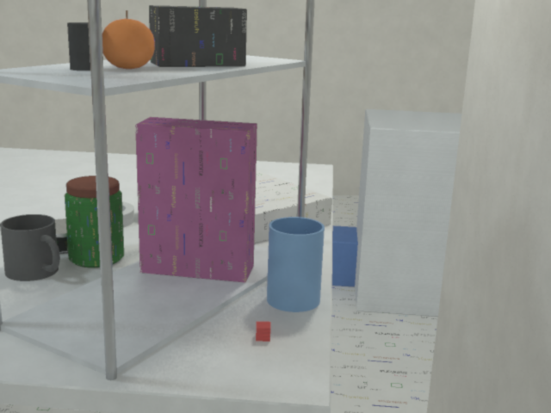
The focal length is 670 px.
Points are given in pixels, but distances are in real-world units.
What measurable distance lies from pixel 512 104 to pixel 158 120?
65.2cm

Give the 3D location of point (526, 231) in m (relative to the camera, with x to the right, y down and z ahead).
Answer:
(0.411, 0.040, 1.099)

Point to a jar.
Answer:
(88, 221)

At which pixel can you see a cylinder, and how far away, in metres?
(78, 46), 0.788 metres

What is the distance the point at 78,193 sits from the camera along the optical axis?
1013mm

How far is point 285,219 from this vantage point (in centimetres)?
96.2

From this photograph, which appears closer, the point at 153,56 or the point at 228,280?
the point at 153,56

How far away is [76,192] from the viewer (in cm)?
101.4

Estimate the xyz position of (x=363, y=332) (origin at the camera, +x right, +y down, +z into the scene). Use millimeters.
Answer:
(349, 499, 2655)

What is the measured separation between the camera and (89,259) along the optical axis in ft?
3.41

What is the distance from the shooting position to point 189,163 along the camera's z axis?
3.134 ft

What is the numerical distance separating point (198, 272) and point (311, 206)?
1.034 ft

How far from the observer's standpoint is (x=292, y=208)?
1213 millimetres

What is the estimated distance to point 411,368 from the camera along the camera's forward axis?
240.9cm

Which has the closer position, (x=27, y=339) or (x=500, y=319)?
(x=27, y=339)

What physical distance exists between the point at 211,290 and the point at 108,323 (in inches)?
10.03

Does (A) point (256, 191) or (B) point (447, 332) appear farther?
(B) point (447, 332)

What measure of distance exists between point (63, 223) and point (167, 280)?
0.856ft

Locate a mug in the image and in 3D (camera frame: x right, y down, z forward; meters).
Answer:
(294, 263), at (0.026, 0.077, 0.907)

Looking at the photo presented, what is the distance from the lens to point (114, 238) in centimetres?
105.1
